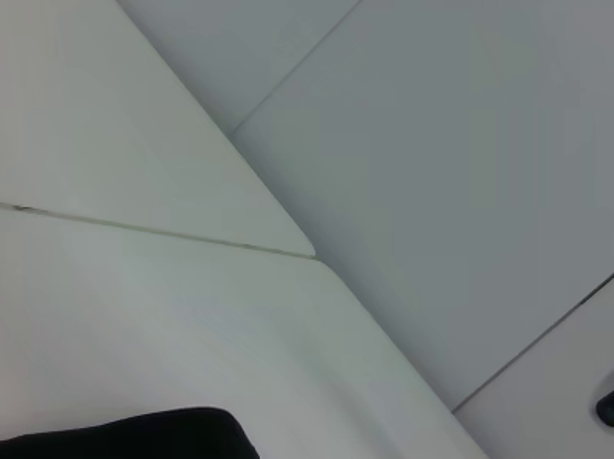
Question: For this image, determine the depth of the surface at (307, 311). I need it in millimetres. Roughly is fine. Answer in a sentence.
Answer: The surface at (307, 311) sits 783 mm from the camera.

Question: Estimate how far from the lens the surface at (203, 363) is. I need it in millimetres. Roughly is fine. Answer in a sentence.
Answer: Seen from the camera, the surface at (203, 363) lies at a depth of 564 mm.

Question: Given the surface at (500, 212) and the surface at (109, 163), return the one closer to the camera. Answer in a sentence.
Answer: Looking at the surface at (500, 212) and the surface at (109, 163), the camera sits closer to the surface at (109, 163).

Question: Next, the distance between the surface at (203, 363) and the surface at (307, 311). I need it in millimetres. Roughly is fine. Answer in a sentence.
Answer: The distance separating the surface at (203, 363) and the surface at (307, 311) is roughly 228 mm.

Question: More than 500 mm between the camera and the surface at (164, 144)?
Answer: yes

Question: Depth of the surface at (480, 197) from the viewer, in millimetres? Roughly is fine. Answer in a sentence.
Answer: The camera sees the surface at (480, 197) at a depth of 897 mm.

